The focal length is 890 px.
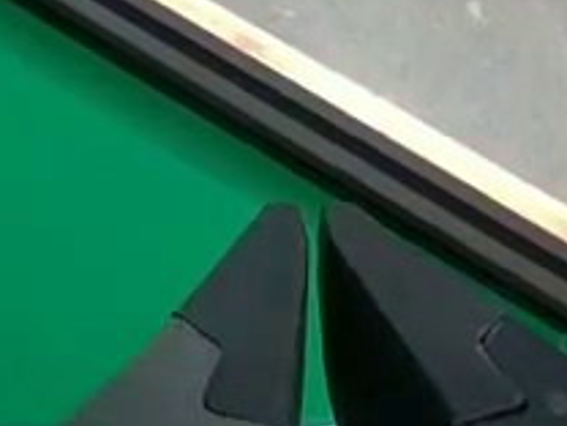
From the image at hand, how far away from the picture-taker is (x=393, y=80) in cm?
137.5

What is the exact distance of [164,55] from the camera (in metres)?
0.296

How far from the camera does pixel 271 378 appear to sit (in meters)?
0.067

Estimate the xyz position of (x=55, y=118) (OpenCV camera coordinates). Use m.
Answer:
(-0.076, -0.032, 0.291)

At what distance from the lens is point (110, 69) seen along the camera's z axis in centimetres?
30.0

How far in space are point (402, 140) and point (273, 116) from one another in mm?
44

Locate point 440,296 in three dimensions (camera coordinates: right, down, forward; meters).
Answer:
(0.014, 0.007, 0.082)

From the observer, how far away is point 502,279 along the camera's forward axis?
0.295 m

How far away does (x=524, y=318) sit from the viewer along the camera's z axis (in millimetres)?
295

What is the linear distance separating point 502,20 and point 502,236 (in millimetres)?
1250

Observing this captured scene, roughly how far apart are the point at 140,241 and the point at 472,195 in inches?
4.30

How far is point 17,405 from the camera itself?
0.256m

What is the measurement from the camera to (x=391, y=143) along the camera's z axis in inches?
11.70

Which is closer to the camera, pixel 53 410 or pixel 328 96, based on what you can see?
pixel 53 410

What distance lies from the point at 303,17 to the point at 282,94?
112.3cm

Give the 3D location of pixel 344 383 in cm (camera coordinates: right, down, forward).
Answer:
(0.6, 1.7, 9.5)

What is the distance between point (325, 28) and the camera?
1.385 metres

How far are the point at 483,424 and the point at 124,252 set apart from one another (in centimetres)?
22.5
